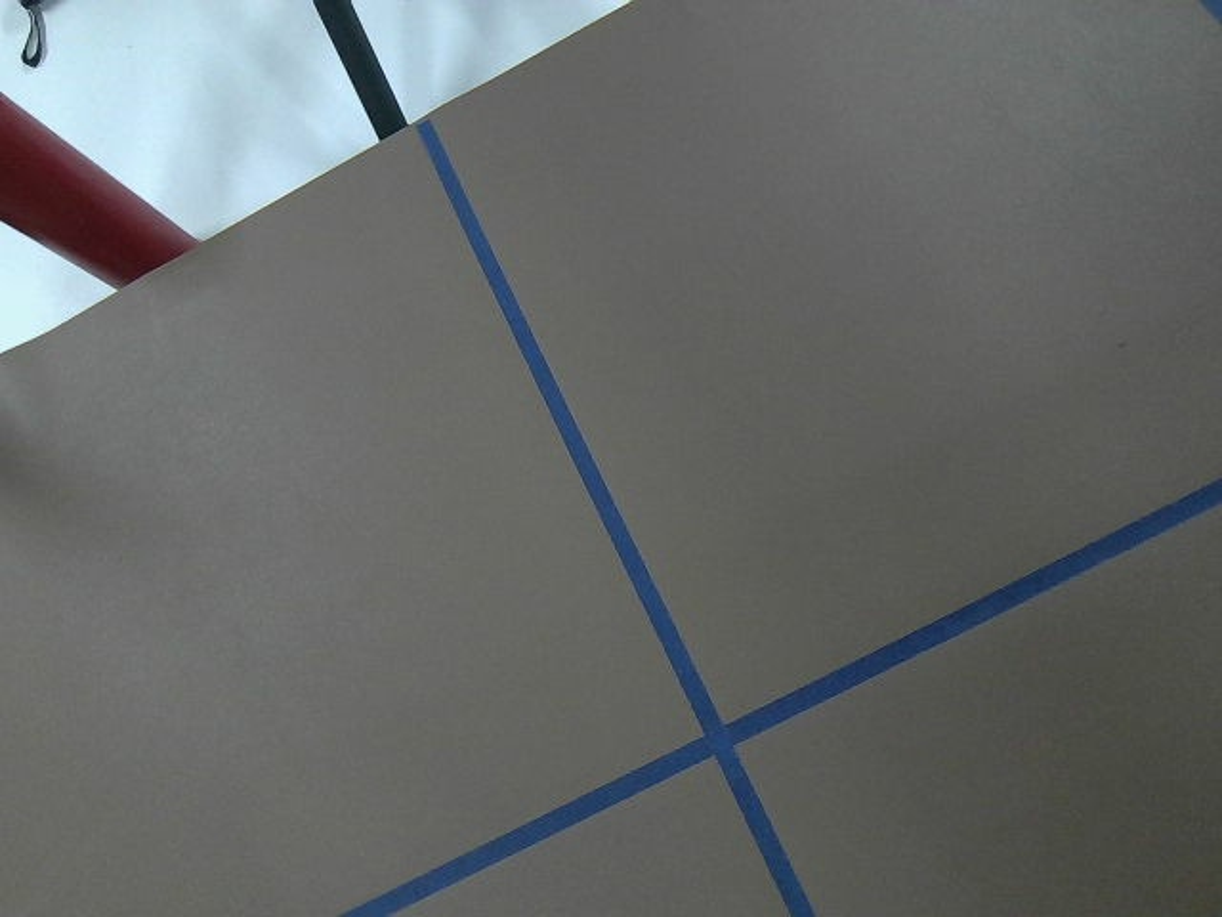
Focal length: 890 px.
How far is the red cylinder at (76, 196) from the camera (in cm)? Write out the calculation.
True span ≈ 5.8 cm
Endpoints: (42, 243), (98, 168)
Apparent span = √((98 − 42)² + (243 − 168)²) = 94 px
Depth = focal length × true span ÷ apparent span = 890 × 5.8 ÷ 94 = 54.9 cm
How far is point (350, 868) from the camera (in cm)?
43.6
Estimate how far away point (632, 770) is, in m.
0.421
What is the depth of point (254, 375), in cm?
51.6
